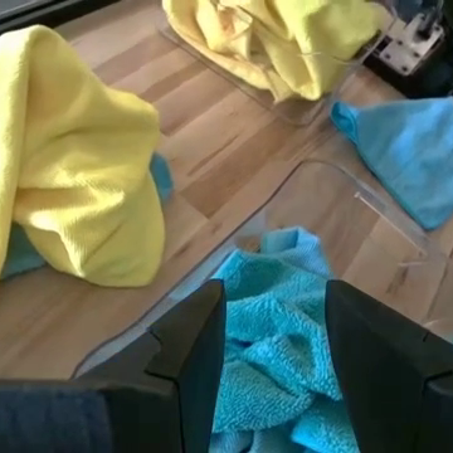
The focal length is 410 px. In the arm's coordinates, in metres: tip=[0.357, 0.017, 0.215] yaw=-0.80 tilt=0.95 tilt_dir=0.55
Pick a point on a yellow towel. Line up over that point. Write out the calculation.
Yellow towel: at (27, 149)
Where the gripper would land: (165, 419)
Offset right in the image ≈ -0.120 m
Offset up in the image ≈ 0.147 m
Image right, in the arm's axes = (cos(yaw), sin(yaw)) = (cos(-0.80), sin(-0.80)) = (0.697, -0.717)
Image up, in the arm's axes = (-sin(yaw), cos(yaw)) = (0.717, 0.697)
Move = offset right * image right + offset up * image up = -0.120 * (0.697, -0.717) + 0.147 * (0.717, 0.697) = (0.022, 0.188) m
Goal = tip + move = (0.357, 0.017) + (0.022, 0.188) = (0.379, 0.205) m
Length of the move = sqrt(0.022^2 + 0.188^2) = 0.189 m
Already lined up (within 0.02 m)? 0.189 >= 0.02, so no
